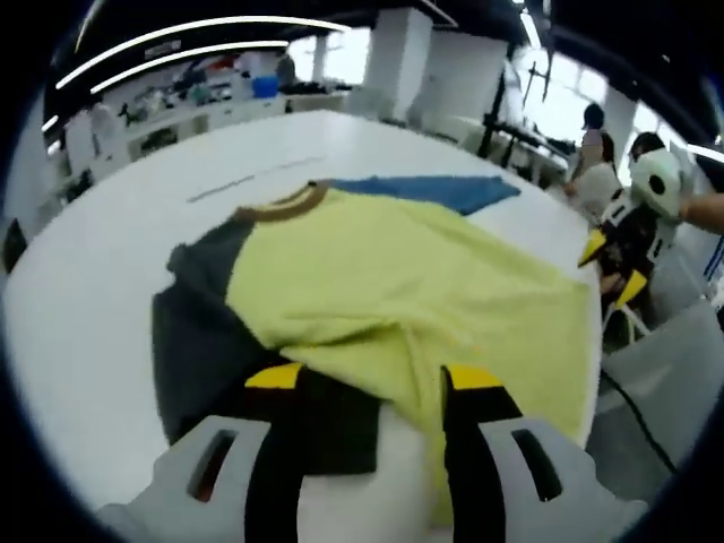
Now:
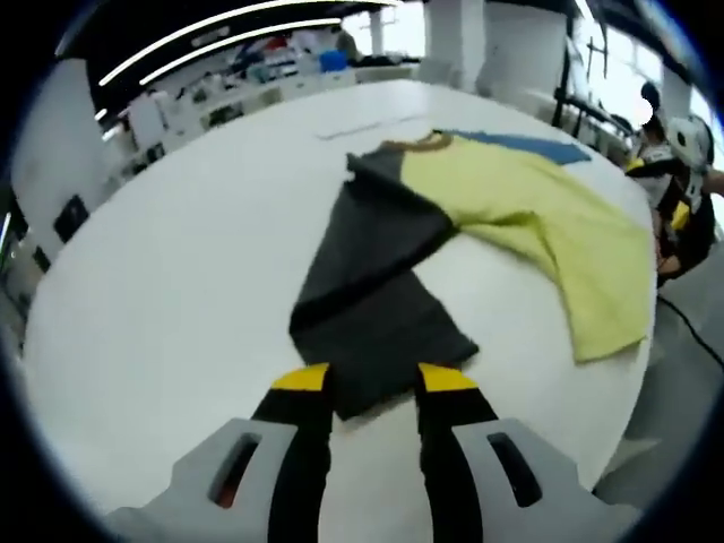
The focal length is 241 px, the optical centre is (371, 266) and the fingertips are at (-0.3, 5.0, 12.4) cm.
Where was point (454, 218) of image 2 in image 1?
[266, 344]
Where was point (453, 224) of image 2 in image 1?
[267, 350]
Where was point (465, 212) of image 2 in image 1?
[282, 333]
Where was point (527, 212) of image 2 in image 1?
[385, 325]
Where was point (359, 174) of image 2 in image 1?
[178, 277]
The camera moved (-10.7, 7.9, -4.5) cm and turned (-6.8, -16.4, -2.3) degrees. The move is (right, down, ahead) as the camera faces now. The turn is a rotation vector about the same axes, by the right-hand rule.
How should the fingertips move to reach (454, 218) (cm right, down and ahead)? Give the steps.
In image 1: (266, 344)
Lens distortion: too large to triangulate
Depth ≈ 21.2 cm
Right of the camera ≈ 7.7 cm
Down from the camera ≈ -4.4 cm
Offset = (right, down, depth) - fingertips = (7.7, -4.4, 21.2) - (-0.3, 5.0, 12.4) = (8.0, -9.4, 8.8) cm
Would closing now pinch that exact spot? no
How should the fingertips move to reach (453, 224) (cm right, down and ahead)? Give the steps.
In image 1: (267, 350)
Lens distortion: too large to triangulate
Depth ≈ 21.2 cm
Right of the camera ≈ 7.5 cm
Down from the camera ≈ -3.9 cm
Offset = (right, down, depth) - fingertips = (7.5, -3.9, 21.2) - (-0.3, 5.0, 12.4) = (7.8, -8.9, 8.8) cm
Would closing now pinch that exact spot? no
